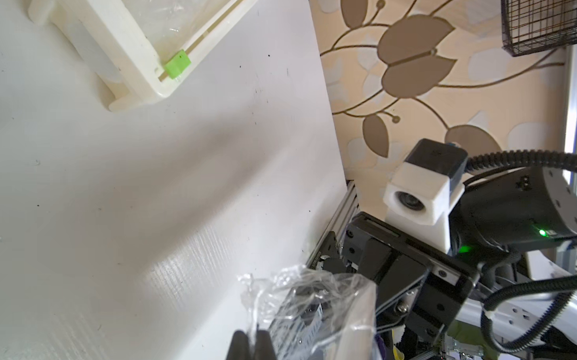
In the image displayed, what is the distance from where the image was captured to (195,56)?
0.678ft

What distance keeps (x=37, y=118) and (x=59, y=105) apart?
0.019m

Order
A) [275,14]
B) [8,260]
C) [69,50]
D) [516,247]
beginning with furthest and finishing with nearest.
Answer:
[275,14], [516,247], [69,50], [8,260]

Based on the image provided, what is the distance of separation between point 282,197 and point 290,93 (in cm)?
18.0

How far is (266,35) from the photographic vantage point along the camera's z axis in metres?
0.437

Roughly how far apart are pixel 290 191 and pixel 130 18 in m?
0.349

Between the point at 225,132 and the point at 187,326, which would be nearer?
the point at 187,326

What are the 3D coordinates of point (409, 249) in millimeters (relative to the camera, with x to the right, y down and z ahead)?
(100, 55, 239)

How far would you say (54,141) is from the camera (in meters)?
0.176

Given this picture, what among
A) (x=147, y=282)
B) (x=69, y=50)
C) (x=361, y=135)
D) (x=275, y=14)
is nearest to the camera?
(x=69, y=50)

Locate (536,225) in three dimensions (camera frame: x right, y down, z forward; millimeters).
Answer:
(194, 35, 239)

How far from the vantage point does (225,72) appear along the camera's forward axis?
1.135 feet

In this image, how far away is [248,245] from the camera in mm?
363

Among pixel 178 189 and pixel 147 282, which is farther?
pixel 178 189

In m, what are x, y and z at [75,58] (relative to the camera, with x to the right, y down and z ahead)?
(-0.170, -0.091, 0.194)

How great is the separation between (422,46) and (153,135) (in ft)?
1.894

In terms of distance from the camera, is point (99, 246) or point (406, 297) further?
point (406, 297)

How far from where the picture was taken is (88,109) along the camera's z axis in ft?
0.652

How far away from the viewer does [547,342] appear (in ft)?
1.300

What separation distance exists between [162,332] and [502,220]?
323 millimetres

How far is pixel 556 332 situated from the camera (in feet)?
1.189

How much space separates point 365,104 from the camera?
0.693 m

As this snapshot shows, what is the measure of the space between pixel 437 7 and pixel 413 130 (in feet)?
0.744
